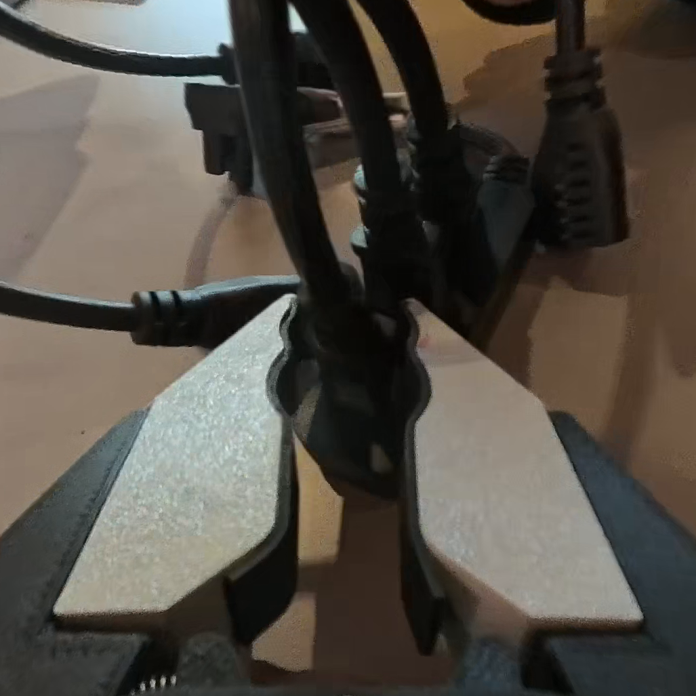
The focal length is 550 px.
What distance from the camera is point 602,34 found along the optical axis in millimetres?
282

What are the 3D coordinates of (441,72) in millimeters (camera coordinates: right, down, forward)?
(49, -142, 284)

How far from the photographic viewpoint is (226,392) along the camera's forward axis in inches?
3.89

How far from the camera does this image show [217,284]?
179mm

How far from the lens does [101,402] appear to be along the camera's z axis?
0.670 ft

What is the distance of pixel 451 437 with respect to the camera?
89 millimetres

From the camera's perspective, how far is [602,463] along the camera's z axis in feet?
0.274

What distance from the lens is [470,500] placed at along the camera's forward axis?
0.078 meters

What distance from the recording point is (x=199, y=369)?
0.343 ft

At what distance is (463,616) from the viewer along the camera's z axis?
69 millimetres

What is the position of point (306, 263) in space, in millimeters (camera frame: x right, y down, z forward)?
(-8, -16, 104)

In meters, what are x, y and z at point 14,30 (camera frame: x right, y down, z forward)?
(-0.086, -0.082, 0.144)
